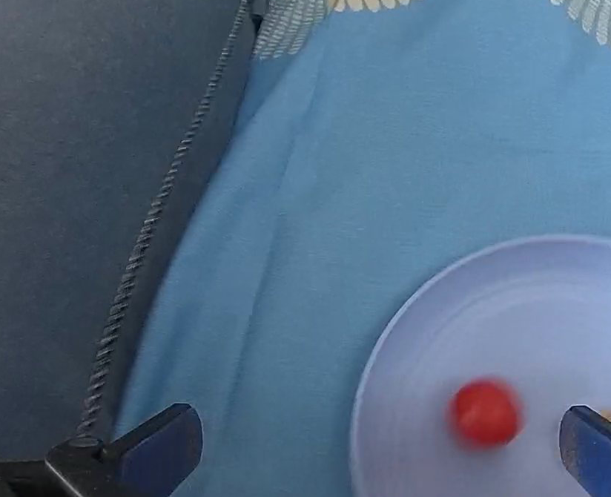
Q1. In terms of depth, which comes first from the camera: pixel (405, 11) or the plate located at (549, 301)?
A: the plate located at (549, 301)
B: pixel (405, 11)
A1. A

Q2. In terms of depth, which comes first from the camera: pixel (466, 161) or pixel (440, 453)?
A: pixel (466, 161)
B: pixel (440, 453)
A2. B

Q3. In terms of depth, which comes first from the camera: pixel (277, 308) or pixel (529, 304)?
A: pixel (529, 304)
B: pixel (277, 308)
A3. A

Q4. Is pixel (22, 101) less than 30 centimetres from the camera?
A: Yes
B: No
A4. A

